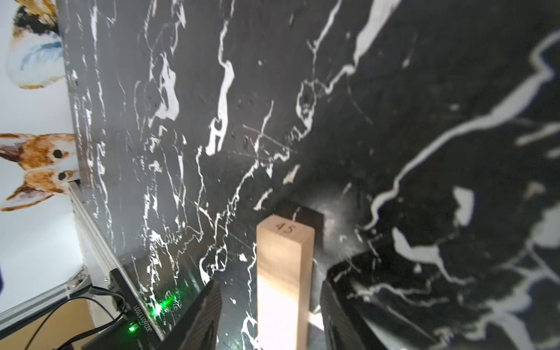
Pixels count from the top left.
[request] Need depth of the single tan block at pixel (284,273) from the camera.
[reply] Approximately 85 mm.
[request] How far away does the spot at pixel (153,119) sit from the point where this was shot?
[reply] The depth is 146 mm.
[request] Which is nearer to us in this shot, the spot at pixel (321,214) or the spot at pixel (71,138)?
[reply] That's the spot at pixel (321,214).
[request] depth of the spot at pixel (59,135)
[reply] 345 mm, roughly.
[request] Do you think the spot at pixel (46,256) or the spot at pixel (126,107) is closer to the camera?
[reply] The spot at pixel (126,107) sits closer.
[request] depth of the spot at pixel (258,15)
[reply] The spot at pixel (258,15) sits about 81 mm away.
